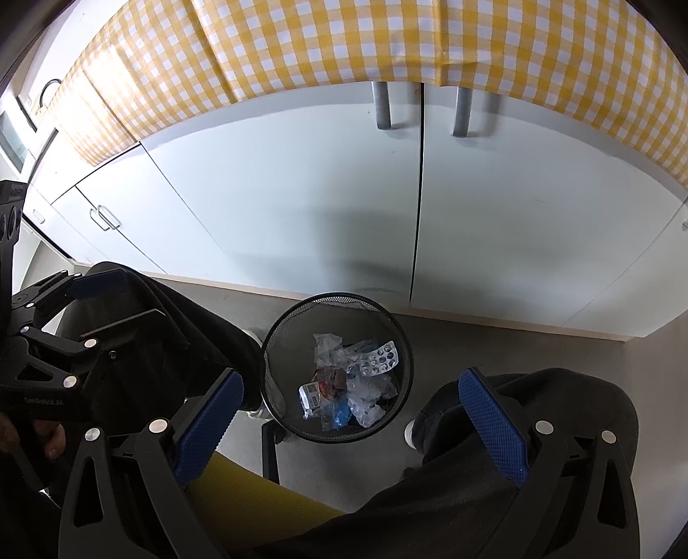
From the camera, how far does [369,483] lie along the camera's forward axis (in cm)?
57.4

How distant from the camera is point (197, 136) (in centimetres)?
32.1

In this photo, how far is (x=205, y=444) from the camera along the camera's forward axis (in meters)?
0.07

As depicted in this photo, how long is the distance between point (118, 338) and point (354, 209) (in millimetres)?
360

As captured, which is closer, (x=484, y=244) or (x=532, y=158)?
(x=532, y=158)

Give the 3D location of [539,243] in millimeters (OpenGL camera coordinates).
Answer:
(306, 61, -345)

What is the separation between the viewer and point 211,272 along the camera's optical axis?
2.583 ft

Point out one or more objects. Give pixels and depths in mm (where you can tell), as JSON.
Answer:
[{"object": "black mesh waste bin", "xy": [271, 387]}, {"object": "yellow checked tablecloth", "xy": [390, 37]}, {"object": "silver blister pack", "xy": [382, 358], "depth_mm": 542}, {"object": "yellow chair seat", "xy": [241, 497]}]

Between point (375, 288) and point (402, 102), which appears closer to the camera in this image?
point (402, 102)

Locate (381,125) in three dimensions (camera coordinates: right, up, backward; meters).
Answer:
(0.038, 0.161, -0.249)

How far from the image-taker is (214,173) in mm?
391

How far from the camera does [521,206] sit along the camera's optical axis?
0.30m

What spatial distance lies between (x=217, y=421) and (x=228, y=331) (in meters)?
0.46

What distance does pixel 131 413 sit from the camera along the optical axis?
19.8cm

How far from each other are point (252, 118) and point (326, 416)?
559 millimetres

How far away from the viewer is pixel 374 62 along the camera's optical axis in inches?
6.77

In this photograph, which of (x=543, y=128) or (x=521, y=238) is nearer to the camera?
(x=543, y=128)

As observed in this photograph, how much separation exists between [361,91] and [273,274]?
21.29 inches
